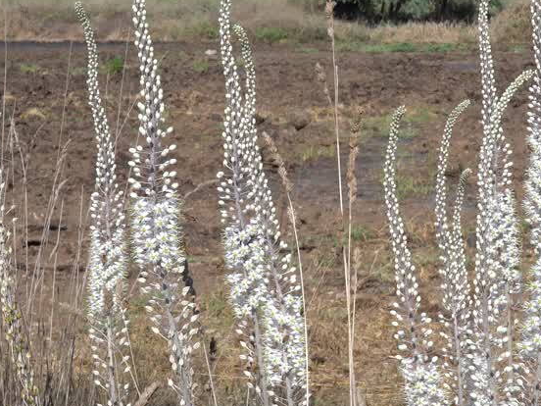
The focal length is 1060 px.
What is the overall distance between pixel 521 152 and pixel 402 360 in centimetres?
1169

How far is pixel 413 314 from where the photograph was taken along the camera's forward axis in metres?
2.72

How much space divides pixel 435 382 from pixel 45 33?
34912 mm

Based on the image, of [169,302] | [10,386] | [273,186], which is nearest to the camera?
[169,302]

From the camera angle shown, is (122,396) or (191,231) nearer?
(122,396)

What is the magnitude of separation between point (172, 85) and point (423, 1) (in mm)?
18223

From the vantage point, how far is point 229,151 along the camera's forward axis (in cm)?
257

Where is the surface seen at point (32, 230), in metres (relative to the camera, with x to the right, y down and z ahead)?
(-2.15, 0.25, 9.81)

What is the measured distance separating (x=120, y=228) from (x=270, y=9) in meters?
35.9

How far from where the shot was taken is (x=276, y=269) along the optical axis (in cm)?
269

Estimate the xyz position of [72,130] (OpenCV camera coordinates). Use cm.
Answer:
(-289, -105, 1573)

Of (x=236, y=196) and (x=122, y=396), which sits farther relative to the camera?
(x=122, y=396)

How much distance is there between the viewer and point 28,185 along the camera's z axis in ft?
38.8

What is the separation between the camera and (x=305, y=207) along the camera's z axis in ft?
36.4

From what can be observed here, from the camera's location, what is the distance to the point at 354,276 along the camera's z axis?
2839 millimetres

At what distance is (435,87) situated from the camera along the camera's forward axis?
19.9 meters

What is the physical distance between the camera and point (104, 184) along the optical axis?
10.4 feet

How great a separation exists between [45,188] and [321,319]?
15.8 ft

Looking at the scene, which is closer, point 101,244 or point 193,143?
point 101,244

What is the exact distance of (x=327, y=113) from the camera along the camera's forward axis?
700 inches

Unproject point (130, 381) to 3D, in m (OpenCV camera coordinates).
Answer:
(-0.62, 0.80, 4.82)

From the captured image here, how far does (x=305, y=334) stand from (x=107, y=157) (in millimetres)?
787

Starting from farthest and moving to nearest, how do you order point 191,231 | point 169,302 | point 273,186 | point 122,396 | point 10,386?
1. point 273,186
2. point 191,231
3. point 10,386
4. point 122,396
5. point 169,302
